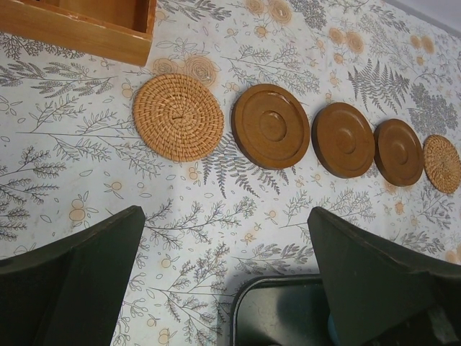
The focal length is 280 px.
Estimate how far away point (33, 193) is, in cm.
24.0
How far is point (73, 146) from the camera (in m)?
0.259
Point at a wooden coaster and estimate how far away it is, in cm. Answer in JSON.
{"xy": [271, 131], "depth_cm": 35.0}
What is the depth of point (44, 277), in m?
0.071
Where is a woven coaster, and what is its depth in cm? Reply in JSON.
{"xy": [178, 115], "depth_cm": 30.2}
